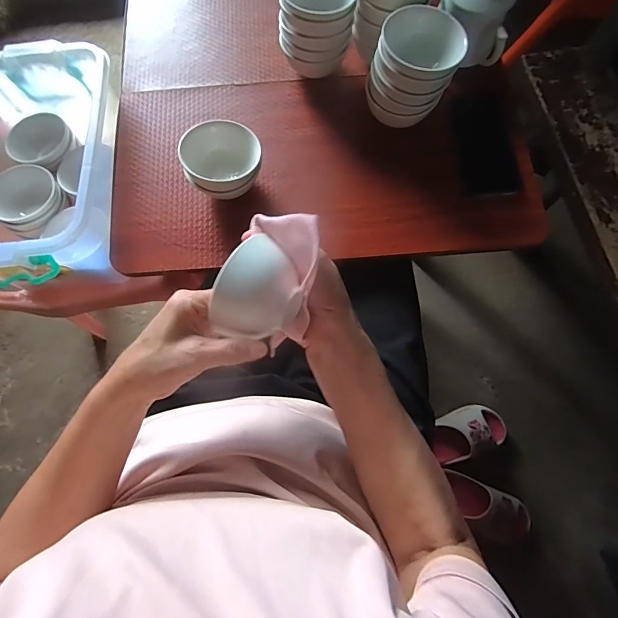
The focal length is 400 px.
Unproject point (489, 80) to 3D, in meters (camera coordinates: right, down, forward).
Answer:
(0.252, -0.323, 0.551)

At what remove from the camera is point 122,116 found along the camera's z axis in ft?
1.830

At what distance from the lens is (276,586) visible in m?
0.248

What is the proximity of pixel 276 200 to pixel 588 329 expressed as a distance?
776mm

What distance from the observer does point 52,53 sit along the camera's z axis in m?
0.533

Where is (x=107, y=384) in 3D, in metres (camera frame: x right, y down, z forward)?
(-0.155, 0.057, 0.307)

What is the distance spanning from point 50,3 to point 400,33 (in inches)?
54.66

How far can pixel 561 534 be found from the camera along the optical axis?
0.961 meters

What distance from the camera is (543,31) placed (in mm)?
991

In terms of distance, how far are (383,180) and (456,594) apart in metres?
0.456

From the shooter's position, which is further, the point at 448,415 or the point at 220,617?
the point at 448,415

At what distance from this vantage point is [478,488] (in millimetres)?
899

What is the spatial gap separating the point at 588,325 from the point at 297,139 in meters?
0.768

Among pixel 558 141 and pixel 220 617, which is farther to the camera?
pixel 558 141

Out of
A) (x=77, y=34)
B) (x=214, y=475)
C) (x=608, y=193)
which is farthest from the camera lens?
(x=77, y=34)

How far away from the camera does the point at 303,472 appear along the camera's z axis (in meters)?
0.380

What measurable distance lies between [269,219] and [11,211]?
48.3 cm

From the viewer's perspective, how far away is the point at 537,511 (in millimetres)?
980

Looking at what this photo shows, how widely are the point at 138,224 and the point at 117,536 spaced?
382 mm

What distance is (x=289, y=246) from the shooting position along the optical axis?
0.333 m

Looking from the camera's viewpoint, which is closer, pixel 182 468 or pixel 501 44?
pixel 182 468

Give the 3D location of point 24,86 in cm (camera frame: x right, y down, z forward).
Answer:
(-43.5, -34.0, 57.4)

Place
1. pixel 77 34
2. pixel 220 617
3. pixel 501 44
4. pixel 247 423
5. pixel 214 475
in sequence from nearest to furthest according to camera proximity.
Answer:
pixel 220 617, pixel 214 475, pixel 247 423, pixel 501 44, pixel 77 34
